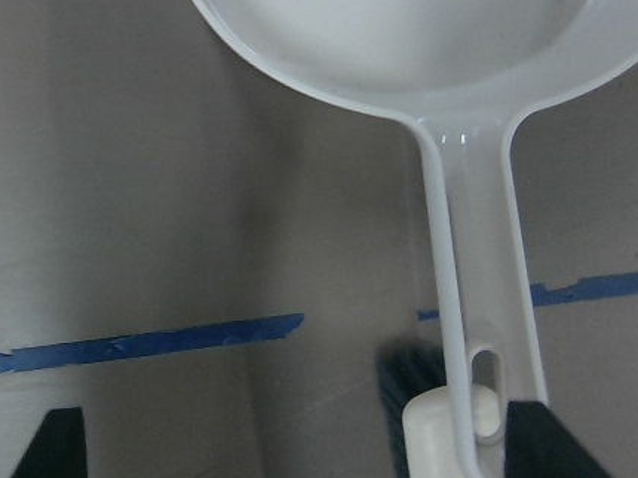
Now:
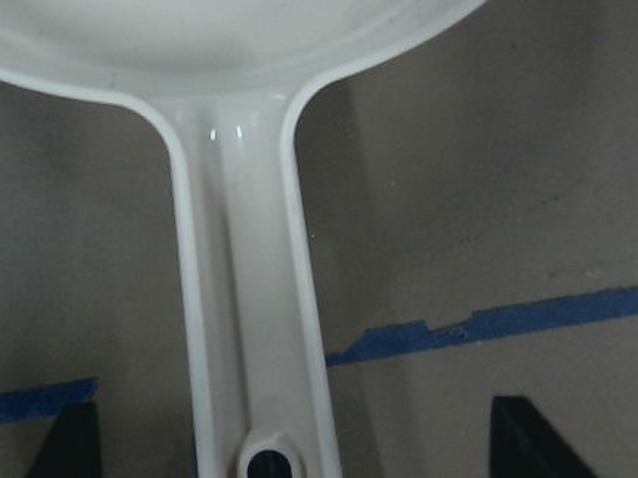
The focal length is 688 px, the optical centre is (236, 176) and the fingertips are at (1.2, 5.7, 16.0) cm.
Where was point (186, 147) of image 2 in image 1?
[437, 151]
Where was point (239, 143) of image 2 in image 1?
[468, 149]
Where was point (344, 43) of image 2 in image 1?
[510, 78]
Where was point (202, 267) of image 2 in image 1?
[448, 231]
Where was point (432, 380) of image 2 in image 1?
[547, 327]
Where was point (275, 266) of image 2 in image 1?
[493, 233]
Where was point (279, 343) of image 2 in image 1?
[493, 284]
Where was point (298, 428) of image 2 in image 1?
[501, 340]
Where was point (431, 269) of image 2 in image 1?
[551, 246]
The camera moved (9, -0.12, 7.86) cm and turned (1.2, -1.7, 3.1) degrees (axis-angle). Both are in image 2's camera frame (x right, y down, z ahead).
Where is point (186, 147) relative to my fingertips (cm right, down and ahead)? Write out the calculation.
Match in image 1: (437, 151)
Lens distortion: small
Without the rotation = (437, 151) rotated by (-1.2, 1.7, -3.1) degrees = (458, 154)
Shift in x = 458 - 186 = 272 px
Pixels from centre = 458 - 236 = 222 px
Depth = (focal length * move right - pixels from centre * move ahead) / shift = (688 * 9 - 222 * 7.86) / 272 = (6192 - 1744.92) / 272 = 4447.08 / 272 = 16.3 cm
Right of the camera = (x - centre x) * depth / focal length = (186 - 236) * 16.3 / 688 = -1.2 cm
Down from the camera = (y - centre y) * depth / focal length = (147 - 176) * 16.3 / 688 = -0.7 cm
Offset = (right, down, depth) - fingertips = (-1.2, -0.7, 16.3) - (1.2, 5.7, 16.0) = (-2.4, -6.4, 0.3) cm
Between the fingers? no
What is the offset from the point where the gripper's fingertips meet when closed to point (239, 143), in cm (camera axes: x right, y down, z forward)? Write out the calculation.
Match in image 1: (468, 149)
Lens distortion: small
Without the rotation = (468, 149) rotated by (-1.2, 1.7, -3.1) degrees = (489, 150)
Shift in x = 489 - 239 = 250 px
Pixels from centre = 489 - 236 = 253 px
Depth = (focal length * move right - pixels from centre * move ahead) / shift = (688 * 9 - 253 * 7.86) / 250 = (6192 - 1988.58) / 250 = 4203.42 / 250 = 16.8 cm
Right of the camera = (x - centre x) * depth / focal length = (239 - 236) * 16.8 / 688 = 0.1 cm
Down from the camera = (y - centre y) * depth / focal length = (143 - 176) * 16.8 / 688 = -0.8 cm
Offset = (right, down, depth) - fingertips = (0.1, -0.8, 16.8) - (1.2, 5.7, 16.0) = (-1.1, -6.5, 0.8) cm
Between the fingers? no
